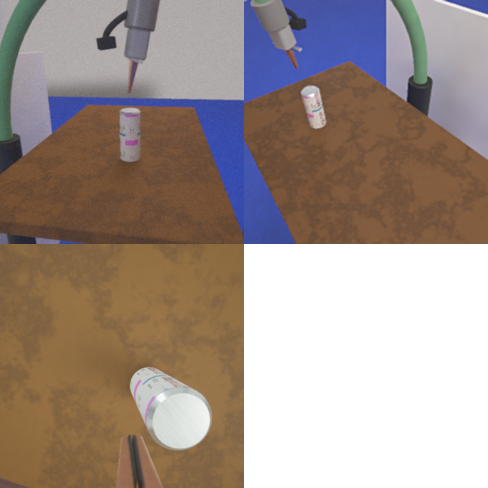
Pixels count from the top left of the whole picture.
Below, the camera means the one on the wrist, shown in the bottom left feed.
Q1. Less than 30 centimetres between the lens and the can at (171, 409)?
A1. Yes

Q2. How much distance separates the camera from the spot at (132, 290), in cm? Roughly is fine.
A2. Close to 27 centimetres.

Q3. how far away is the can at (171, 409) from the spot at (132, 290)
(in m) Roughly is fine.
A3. Estimated: 0.18 metres.

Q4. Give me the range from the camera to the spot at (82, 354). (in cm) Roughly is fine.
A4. Looks like 28 centimetres.

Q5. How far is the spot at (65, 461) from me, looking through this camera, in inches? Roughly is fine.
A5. Maybe 12 inches.

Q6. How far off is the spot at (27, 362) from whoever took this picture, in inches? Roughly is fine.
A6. It's 11 inches away.

